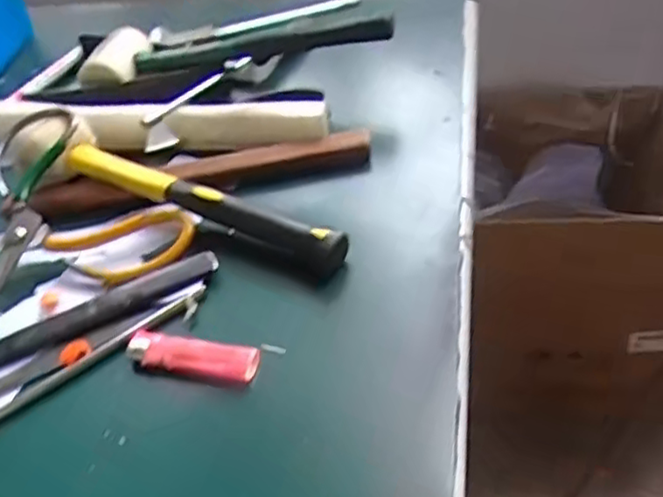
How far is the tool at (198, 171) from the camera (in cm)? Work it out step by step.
Edge pixels: (30, 206), (369, 145)
Real size across the line of sight ≈ 26.4 cm
Size in the image = √((369 - 30)² + (206 - 145)²) = 344 px
Focal length ≈ 680 px
Depth = focal length · real size / size in the image = 680 · 26.4 / 344 = 52.2 cm
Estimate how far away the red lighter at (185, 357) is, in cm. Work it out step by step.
Edge pixels: (127, 348), (258, 368)
Real size across the line of sight ≈ 7.7 cm
Size in the image = √((258 - 127)² + (368 - 348)²) = 133 px
Depth = focal length · real size / size in the image = 680 · 7.7 / 133 = 39.4 cm
